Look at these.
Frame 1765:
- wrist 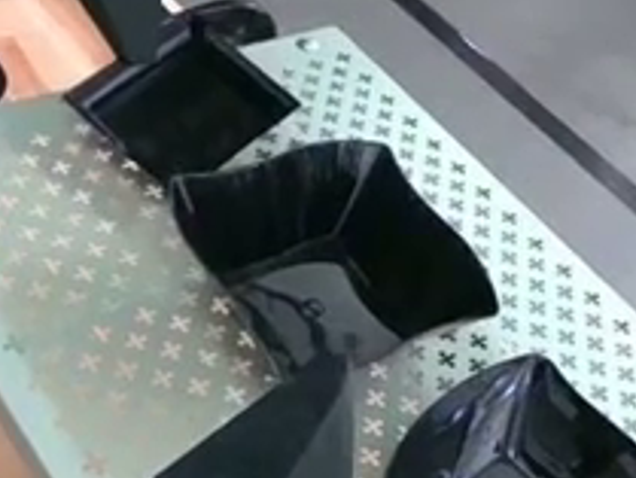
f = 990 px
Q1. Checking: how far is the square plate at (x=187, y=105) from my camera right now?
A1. Roughly 382 mm

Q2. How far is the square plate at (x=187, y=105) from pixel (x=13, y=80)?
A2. Roughly 253 mm

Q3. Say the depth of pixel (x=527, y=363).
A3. Roughly 316 mm

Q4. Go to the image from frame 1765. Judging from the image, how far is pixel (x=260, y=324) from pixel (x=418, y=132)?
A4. Roughly 146 mm

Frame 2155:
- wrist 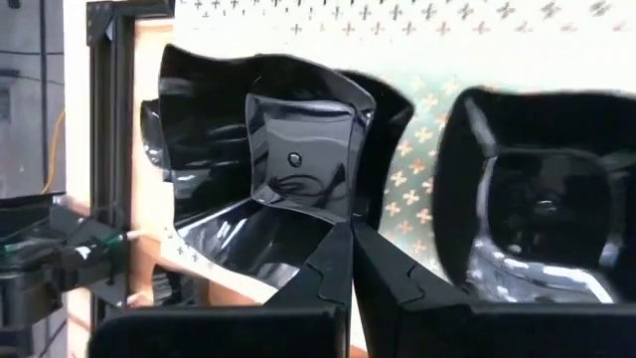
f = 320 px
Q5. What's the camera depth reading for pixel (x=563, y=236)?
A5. Roughly 127 mm

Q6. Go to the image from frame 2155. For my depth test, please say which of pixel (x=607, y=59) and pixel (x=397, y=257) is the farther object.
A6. Pixel (x=607, y=59)

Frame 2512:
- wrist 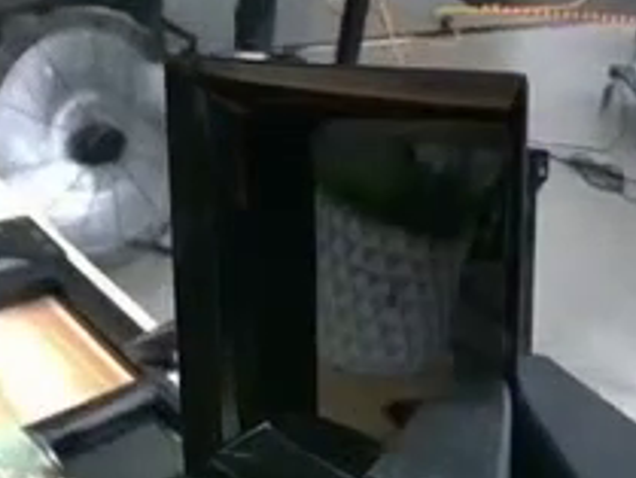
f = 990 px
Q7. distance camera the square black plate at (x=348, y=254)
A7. Roughly 128 mm

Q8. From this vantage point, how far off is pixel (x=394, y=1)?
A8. Roughly 4604 mm

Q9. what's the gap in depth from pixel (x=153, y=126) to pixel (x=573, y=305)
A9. Roughly 337 mm

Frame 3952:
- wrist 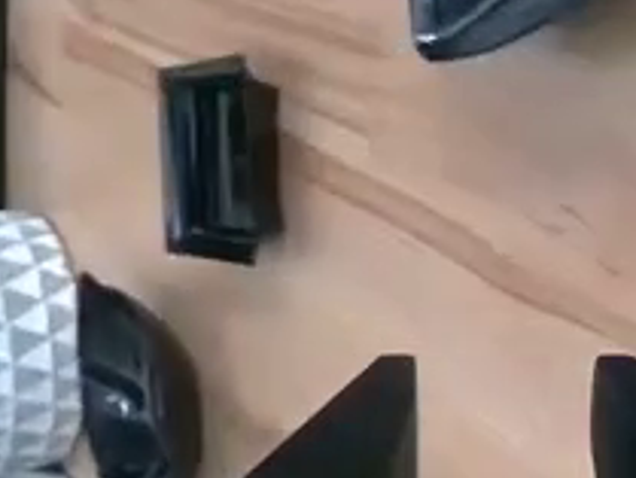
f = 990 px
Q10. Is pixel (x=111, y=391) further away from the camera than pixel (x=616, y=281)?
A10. Yes

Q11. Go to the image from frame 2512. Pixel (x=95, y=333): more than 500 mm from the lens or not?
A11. Yes

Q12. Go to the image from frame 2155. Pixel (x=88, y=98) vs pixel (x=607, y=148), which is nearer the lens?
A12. Pixel (x=607, y=148)

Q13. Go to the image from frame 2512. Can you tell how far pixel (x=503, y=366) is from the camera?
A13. Roughly 102 mm

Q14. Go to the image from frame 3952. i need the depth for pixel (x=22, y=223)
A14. Roughly 500 mm

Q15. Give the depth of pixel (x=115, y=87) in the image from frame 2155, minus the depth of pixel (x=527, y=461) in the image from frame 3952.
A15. 239 mm

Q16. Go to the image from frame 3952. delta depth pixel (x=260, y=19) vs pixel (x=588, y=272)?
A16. Roughly 106 mm

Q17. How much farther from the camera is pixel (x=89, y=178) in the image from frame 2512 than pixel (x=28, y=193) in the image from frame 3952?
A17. 1617 mm

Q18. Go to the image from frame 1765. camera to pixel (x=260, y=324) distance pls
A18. Roughly 317 mm

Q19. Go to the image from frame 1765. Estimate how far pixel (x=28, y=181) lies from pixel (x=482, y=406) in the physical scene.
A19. Roughly 177 mm

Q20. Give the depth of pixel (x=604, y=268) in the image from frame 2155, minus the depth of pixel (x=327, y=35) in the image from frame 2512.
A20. -3757 mm

